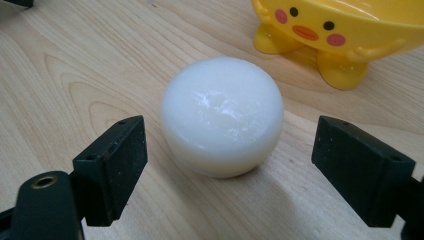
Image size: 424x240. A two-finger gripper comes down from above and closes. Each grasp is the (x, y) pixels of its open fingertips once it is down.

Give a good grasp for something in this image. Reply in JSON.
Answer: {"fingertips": [[151, 126], [294, 127]]}

